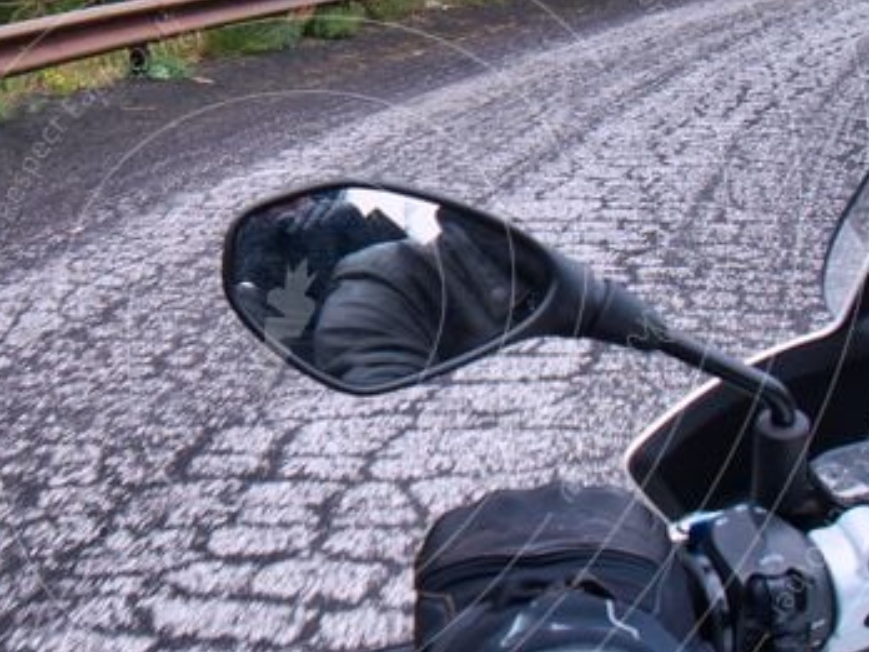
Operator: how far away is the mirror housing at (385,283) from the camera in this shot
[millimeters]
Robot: I'd estimate 856 mm.
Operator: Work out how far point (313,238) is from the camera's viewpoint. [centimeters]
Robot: 87.7 cm from the camera.
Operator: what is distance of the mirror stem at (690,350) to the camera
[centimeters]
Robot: 89.3 cm.
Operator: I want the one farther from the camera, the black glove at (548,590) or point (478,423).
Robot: The farther one is point (478,423).
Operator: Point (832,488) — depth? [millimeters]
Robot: Somewhere near 902 mm.
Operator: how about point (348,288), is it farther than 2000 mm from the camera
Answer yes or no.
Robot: No
